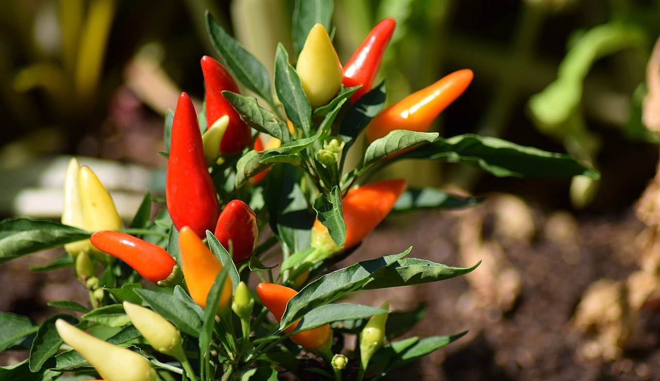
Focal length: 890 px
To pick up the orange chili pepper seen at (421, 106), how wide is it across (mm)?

11

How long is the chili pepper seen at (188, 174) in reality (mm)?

40

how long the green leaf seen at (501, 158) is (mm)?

63

